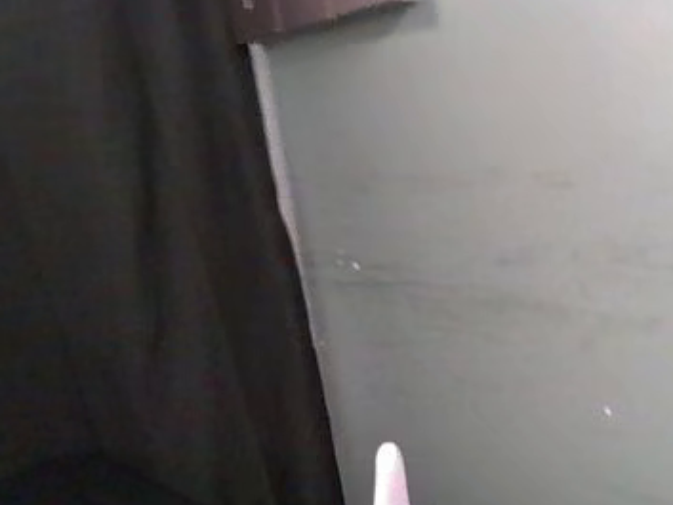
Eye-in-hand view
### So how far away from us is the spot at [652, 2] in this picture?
0.627 m.

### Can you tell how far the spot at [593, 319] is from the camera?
0.738 m.

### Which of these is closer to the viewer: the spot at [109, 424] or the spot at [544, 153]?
The spot at [544, 153].

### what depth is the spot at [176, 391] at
0.990 m.

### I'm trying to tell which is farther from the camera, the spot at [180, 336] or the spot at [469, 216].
The spot at [180, 336].

